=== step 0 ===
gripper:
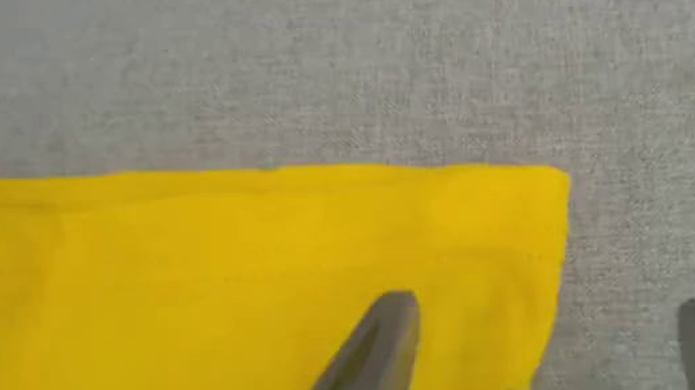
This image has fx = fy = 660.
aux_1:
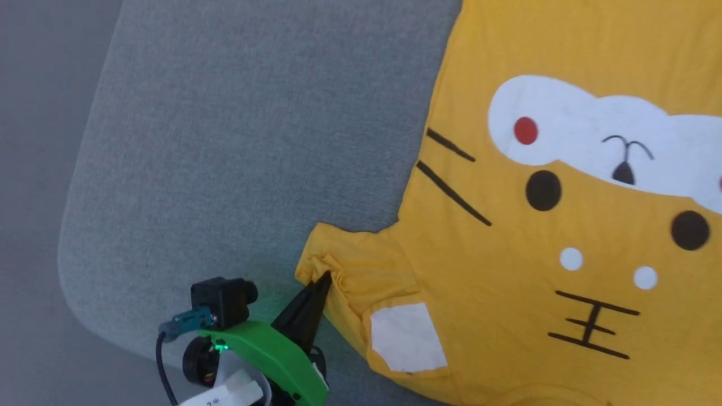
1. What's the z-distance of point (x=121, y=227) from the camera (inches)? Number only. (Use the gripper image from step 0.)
6.7
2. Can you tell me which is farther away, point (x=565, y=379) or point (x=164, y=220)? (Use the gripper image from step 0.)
point (x=164, y=220)
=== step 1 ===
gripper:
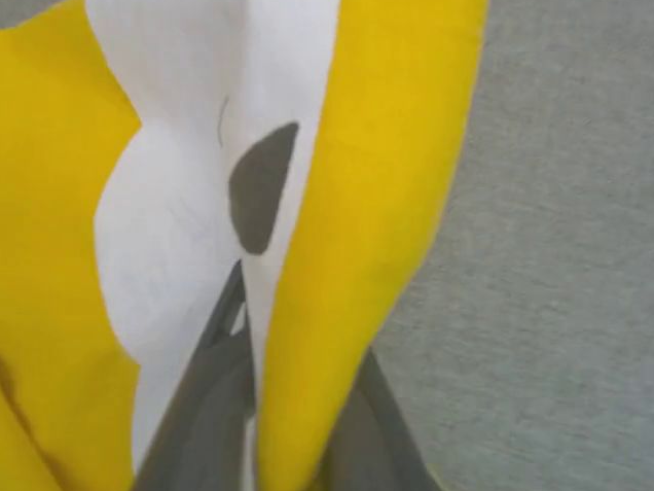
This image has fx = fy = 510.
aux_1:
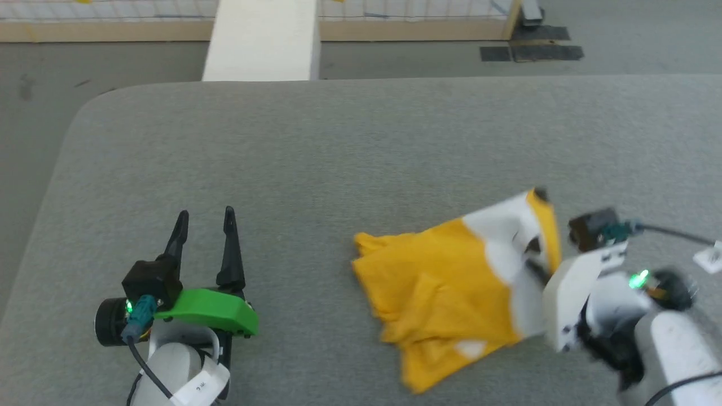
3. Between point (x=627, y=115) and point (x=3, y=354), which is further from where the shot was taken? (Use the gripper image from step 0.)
point (x=3, y=354)
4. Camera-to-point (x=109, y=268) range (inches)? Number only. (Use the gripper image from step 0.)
6.7
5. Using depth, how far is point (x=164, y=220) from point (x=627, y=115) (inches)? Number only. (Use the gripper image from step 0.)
4.3
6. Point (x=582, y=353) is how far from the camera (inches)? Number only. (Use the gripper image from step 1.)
5.9
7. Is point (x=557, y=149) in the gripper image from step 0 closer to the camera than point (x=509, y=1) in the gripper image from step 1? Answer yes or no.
yes
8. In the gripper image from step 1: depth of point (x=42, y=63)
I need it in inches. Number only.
5.4
